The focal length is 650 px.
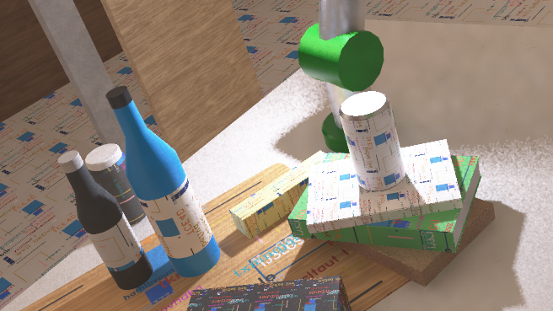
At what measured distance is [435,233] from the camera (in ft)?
2.639

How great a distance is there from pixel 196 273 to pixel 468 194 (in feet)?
1.323

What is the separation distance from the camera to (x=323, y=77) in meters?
1.063

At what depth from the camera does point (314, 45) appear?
105.4cm

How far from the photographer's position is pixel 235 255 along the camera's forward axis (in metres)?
0.972

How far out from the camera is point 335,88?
3.511 feet

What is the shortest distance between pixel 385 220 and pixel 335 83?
11.21 inches

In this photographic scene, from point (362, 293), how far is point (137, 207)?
1.493 feet

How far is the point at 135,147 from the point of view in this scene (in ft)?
2.807

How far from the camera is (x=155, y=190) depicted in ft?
2.862

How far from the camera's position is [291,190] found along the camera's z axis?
100.8cm

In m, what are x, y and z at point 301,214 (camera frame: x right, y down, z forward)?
(0.035, 0.083, 0.907)

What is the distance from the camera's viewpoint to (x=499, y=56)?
1.242m

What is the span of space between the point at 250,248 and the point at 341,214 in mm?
184

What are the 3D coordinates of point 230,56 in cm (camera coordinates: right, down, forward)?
(-18.8, -40.2, 264.9)

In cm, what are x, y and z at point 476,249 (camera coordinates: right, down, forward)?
(26.1, 12.2, 84.8)
